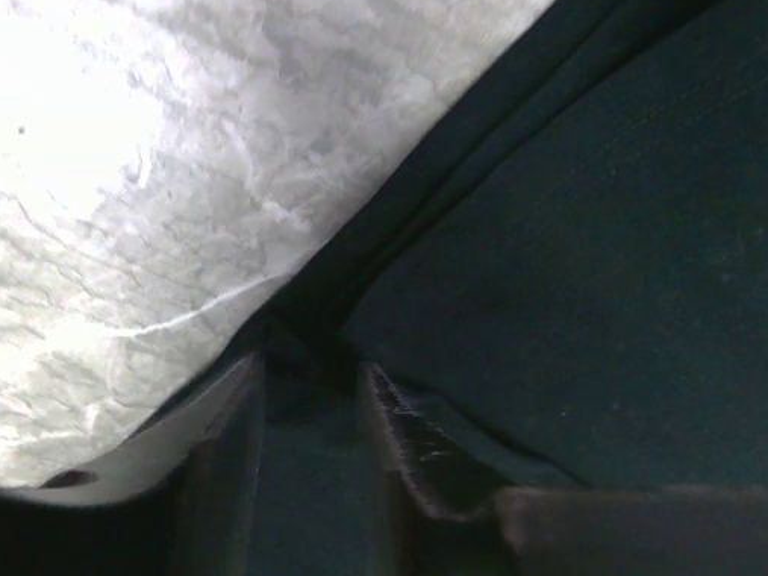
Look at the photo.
| gripper tip distance to the black t-shirt at (608, 238) (cm) | 9 |
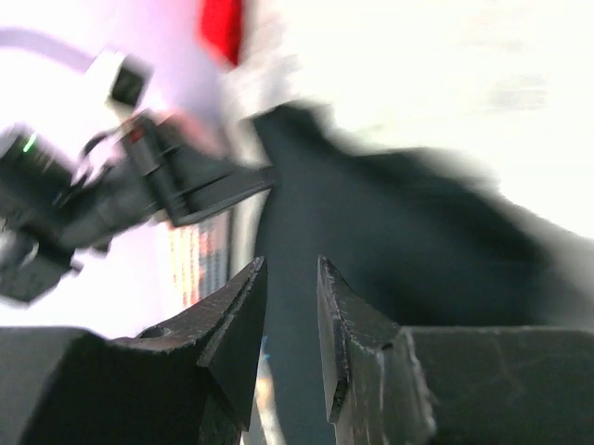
| gripper tip distance to the black cloth at (399, 232) (cm) | 5 |
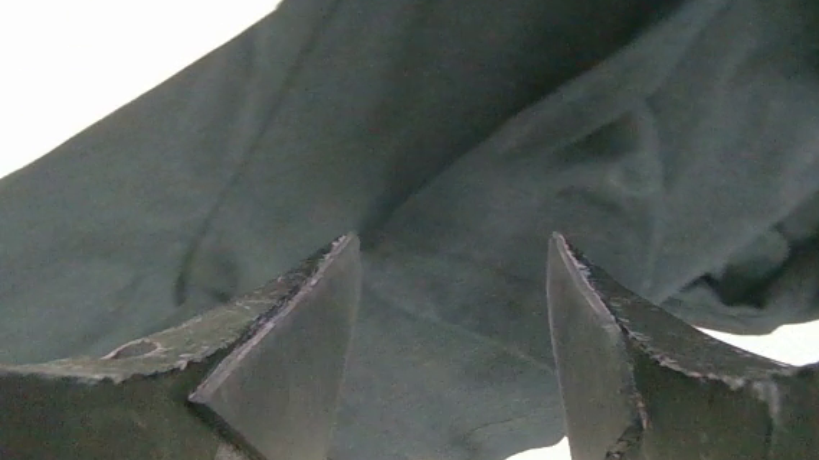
| gripper tip distance to the dark cloth at (576, 56) (cm) | 7 |
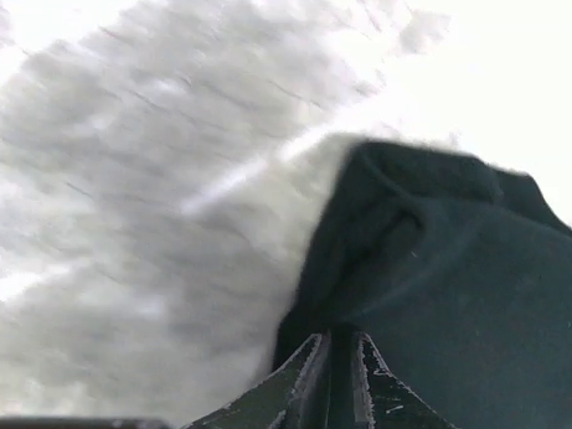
| gripper tip distance to the black t-shirt at (508, 306) (cm) | 7 |
